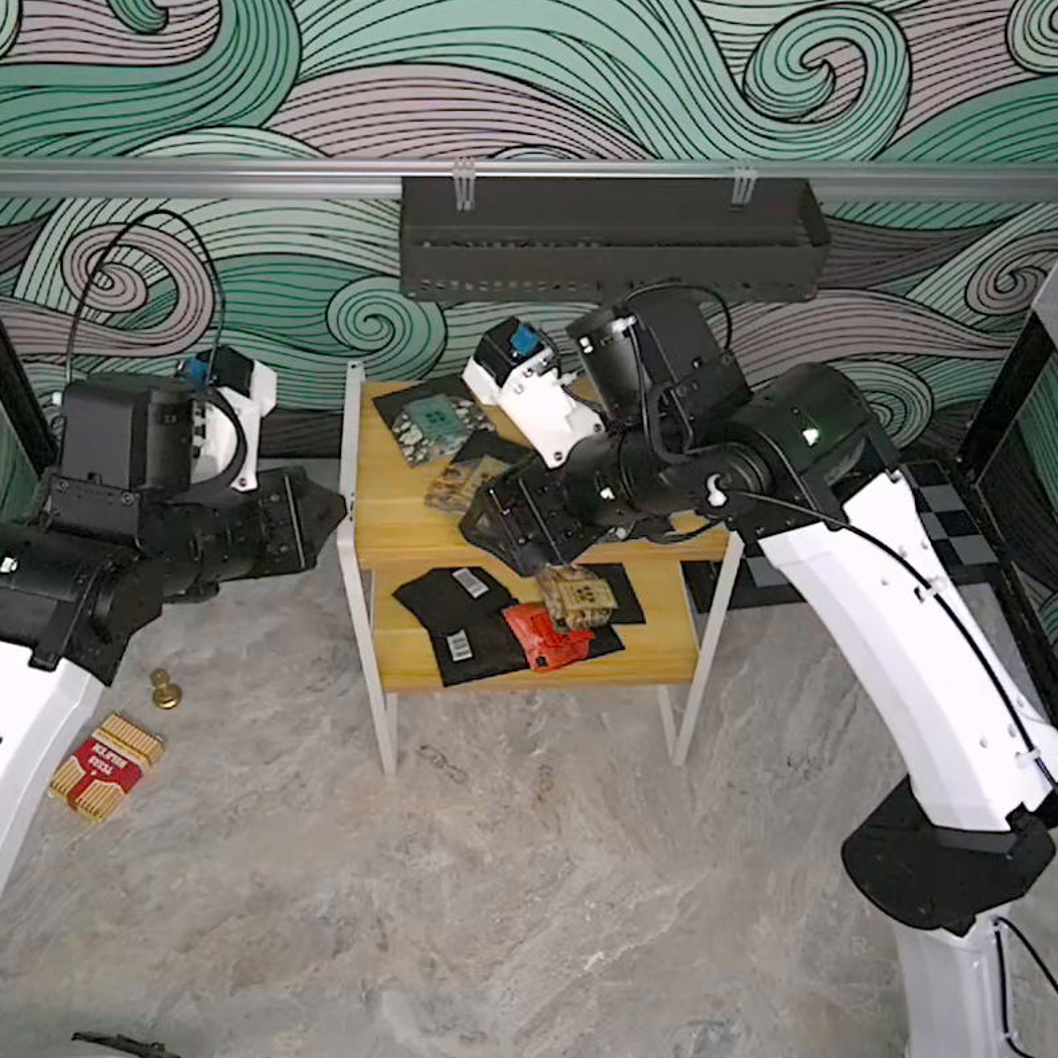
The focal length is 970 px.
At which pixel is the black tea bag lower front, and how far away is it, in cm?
(486, 645), 86.0 cm
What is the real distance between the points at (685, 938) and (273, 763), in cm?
42.3
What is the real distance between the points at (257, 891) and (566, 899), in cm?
28.2
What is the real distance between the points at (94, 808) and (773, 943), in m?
0.63
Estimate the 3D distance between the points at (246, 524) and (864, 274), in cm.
80.2
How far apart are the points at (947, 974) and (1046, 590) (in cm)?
70.7
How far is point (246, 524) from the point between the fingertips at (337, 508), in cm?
11.8
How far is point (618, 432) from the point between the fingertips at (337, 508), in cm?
22.6
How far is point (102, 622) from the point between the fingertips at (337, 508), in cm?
26.0
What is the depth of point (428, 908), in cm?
87.5
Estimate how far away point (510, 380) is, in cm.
59.5
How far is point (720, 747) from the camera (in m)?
0.98
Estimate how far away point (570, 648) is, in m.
0.85
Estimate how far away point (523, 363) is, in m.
0.59
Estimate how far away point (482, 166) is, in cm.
96.6
